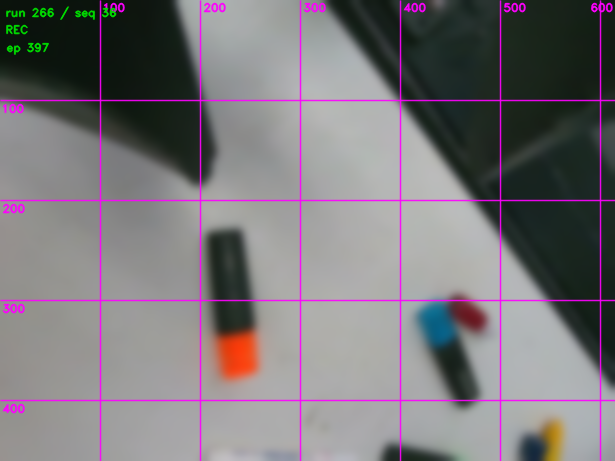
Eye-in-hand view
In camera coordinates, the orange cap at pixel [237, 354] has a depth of 0.311 m.
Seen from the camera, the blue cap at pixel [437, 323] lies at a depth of 0.364 m.
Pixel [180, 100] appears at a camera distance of 0.120 m.
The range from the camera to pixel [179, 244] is 0.309 m.
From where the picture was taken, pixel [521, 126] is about 0.101 m away.
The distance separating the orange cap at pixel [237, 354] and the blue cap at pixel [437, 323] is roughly 0.169 m.
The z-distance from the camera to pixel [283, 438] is 0.345 m.
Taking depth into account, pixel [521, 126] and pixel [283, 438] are 0.317 m apart.
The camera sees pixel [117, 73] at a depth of 0.087 m.
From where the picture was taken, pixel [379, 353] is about 0.367 m away.
